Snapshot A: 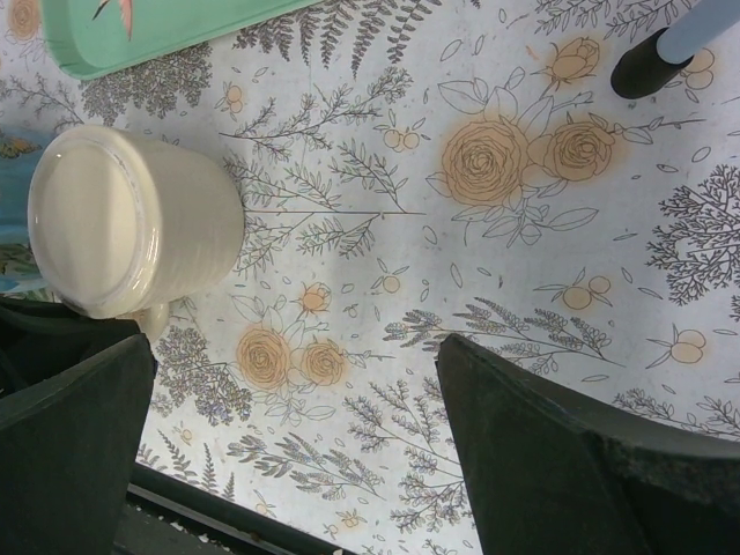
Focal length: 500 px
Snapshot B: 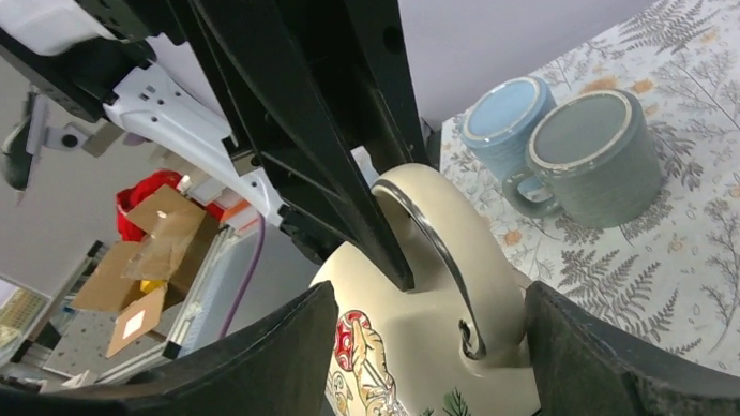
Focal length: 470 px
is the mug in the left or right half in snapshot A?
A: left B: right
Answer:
A: left
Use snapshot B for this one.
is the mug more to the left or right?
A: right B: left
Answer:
A: right
